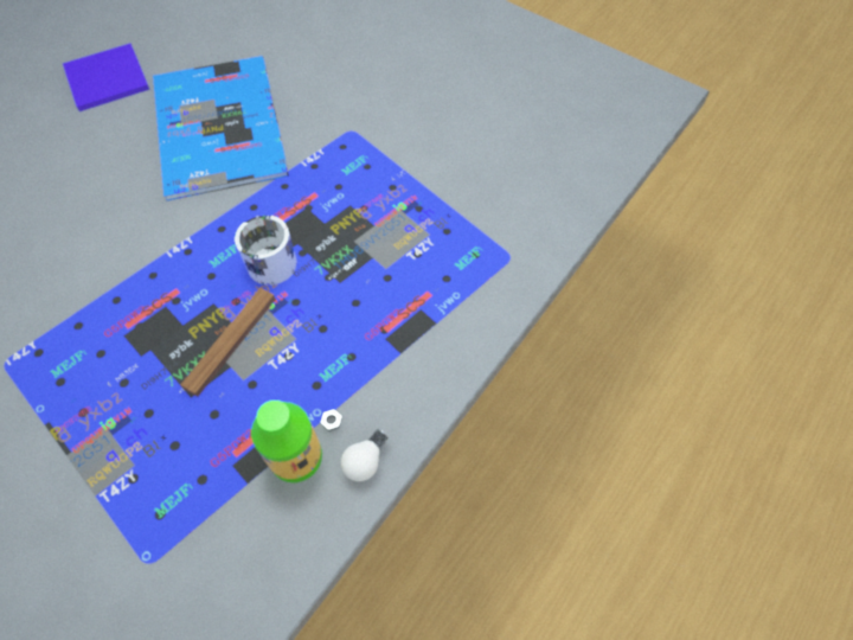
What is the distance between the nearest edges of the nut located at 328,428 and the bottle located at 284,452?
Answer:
1.5 cm
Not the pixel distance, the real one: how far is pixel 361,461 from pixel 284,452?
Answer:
8.6 cm
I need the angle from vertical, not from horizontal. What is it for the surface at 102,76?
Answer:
90 deg
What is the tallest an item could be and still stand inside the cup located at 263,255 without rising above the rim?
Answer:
5.7 cm
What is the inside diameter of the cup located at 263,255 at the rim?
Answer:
5.6 cm
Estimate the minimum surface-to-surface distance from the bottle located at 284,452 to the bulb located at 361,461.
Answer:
2.4 cm
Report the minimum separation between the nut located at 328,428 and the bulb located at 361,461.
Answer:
3.2 cm
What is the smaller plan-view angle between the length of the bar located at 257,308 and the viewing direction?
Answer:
30 deg
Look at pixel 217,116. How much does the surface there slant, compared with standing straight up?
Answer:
90 deg
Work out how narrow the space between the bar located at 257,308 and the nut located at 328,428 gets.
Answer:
13.9 cm
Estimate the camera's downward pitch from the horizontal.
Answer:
60 deg
